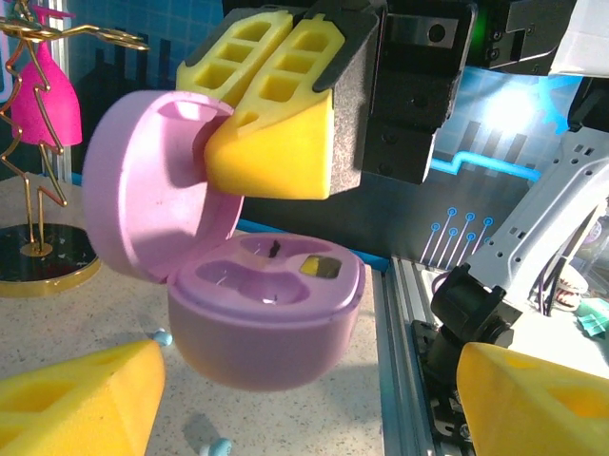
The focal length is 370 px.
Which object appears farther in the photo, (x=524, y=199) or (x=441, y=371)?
(x=441, y=371)

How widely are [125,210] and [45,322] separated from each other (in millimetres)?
431

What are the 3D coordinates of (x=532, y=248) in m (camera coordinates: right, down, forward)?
(0.235, 0.022, 0.379)

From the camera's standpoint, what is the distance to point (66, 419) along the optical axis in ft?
0.18

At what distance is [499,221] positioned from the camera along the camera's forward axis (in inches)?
27.97

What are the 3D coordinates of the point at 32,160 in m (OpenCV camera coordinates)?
(-0.537, -0.133, 0.724)

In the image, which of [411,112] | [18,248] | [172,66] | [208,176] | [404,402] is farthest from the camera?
[172,66]

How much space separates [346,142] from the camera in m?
0.12

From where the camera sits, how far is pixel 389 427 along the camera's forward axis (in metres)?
0.40

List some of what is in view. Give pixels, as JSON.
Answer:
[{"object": "charging case", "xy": [257, 313]}]

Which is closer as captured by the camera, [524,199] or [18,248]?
[524,199]

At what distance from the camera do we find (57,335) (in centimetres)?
40.1

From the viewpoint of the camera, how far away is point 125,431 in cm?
7.3

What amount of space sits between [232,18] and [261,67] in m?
0.04

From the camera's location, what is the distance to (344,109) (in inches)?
4.30

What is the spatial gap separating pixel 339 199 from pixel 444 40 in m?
0.60

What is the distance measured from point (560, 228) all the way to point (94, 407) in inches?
17.29

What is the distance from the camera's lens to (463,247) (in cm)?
73.9
